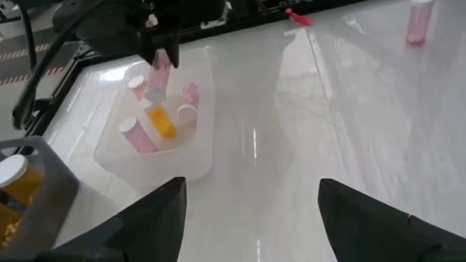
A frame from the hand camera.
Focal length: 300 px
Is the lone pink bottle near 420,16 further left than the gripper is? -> No.
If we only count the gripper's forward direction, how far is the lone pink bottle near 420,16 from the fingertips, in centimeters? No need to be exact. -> 30 centimeters.
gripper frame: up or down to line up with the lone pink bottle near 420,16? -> Up.
